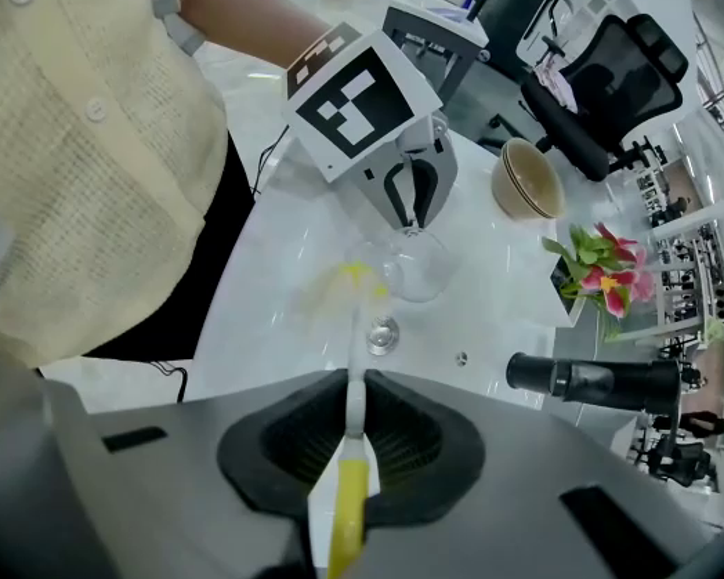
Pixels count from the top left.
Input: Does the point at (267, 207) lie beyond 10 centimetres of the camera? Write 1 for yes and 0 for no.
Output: 1
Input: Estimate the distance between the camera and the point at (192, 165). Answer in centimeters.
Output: 12.6 centimetres
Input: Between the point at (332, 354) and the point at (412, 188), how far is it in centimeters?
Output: 19.8 centimetres
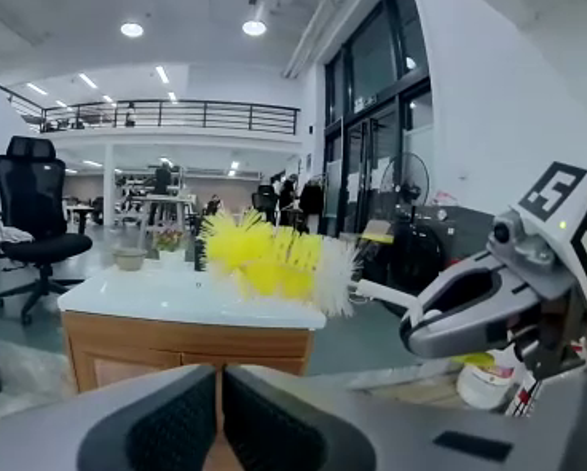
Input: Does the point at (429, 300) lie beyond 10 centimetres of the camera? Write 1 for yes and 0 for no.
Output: 1
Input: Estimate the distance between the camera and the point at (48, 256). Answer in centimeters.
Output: 86.3 centimetres
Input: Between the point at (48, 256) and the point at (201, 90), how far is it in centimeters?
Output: 579.2 centimetres
